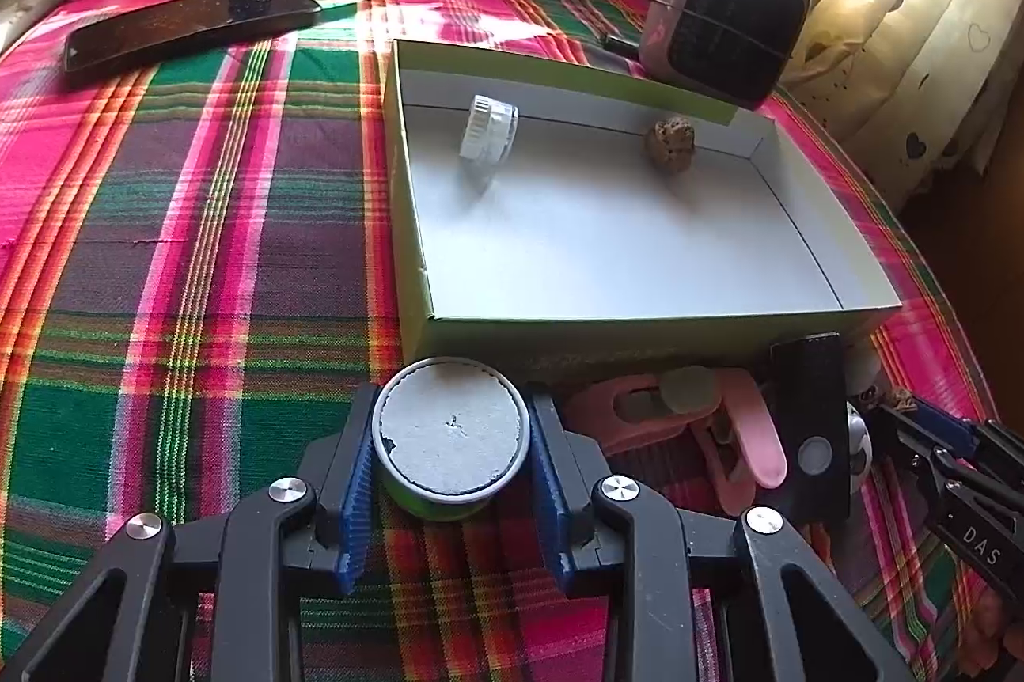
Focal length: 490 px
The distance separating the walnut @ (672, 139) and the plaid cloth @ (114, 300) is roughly 24.5 centimetres.
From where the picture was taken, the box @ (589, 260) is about 18.1 centimetres away.
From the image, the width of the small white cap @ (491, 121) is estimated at 1.9 centimetres.
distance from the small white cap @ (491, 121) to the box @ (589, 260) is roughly 6.6 centimetres
